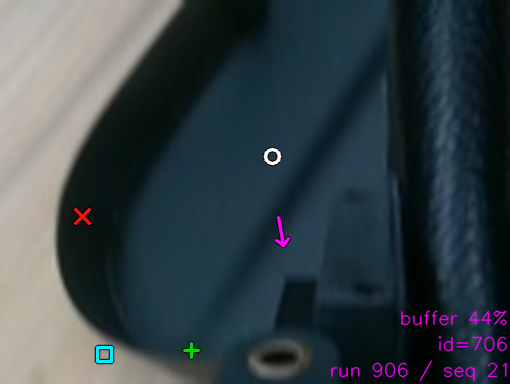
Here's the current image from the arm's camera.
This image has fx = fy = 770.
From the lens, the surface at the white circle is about 30.8 cm away.
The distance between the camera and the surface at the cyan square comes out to 30.0 cm.
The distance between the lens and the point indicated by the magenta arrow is 28.3 cm.
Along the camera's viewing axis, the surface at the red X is 31.4 cm out.
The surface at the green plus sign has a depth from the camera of 28.0 cm.
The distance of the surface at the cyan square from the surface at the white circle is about 9.9 cm.
